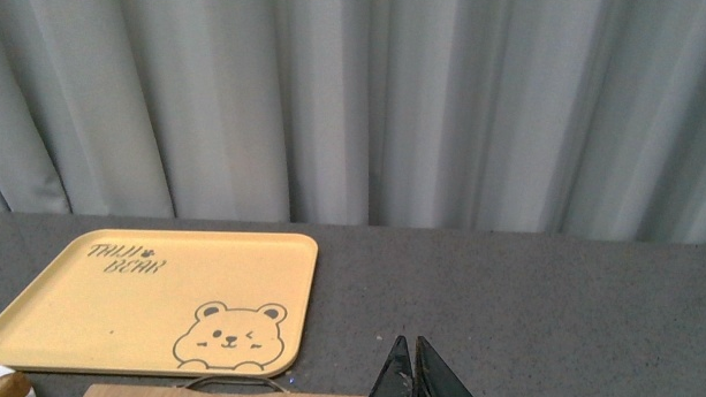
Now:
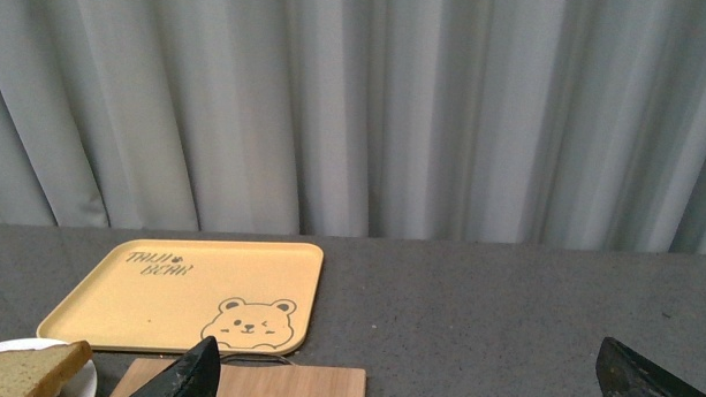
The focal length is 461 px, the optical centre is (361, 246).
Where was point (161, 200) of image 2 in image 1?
[129, 184]
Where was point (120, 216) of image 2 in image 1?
[82, 201]
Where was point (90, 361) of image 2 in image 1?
[30, 394]
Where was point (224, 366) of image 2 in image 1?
[199, 394]
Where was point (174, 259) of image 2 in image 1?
[144, 253]
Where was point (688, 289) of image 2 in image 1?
out of view
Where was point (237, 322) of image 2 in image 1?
[217, 334]
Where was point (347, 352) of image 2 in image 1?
[348, 372]
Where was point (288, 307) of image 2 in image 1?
[277, 314]
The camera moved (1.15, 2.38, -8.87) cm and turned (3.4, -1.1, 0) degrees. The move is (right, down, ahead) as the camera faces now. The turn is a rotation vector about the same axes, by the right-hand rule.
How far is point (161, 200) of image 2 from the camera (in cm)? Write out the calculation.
In image 1: (129, 184)
Lens distortion: small
With the camera's turn undone = (129, 184) rotated by (-3.4, 1.1, 0) degrees = (141, 212)
Disparity in x = 141 - 161 = -20 px
Pixels from centre = 141 - 361 = -220 px
Depth = (focal length * move right - pixels from centre * move ahead) / disparity = (461 * 1.15 - (-220) * (-8.87)) / (-20) = (530.15 - 1951.4) / (-20) = -1421.25 / (-20) = 71.1 cm
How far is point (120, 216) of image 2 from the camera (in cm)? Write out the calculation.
In image 1: (82, 201)
Lens distortion: small
With the camera's turn undone = (82, 201) rotated by (-3.4, 1.1, 0) degrees = (95, 229)
Disparity in x = 95 - 120 = -25 px
Pixels from centre = 95 - 361 = -266 px
Depth = (focal length * move right - pixels from centre * move ahead) / disparity = (461 * 1.15 - (-266) * (-8.87)) / (-25) = (530.15 - 2359.42) / (-25) = -1829.27 / (-25) = 73.2 cm
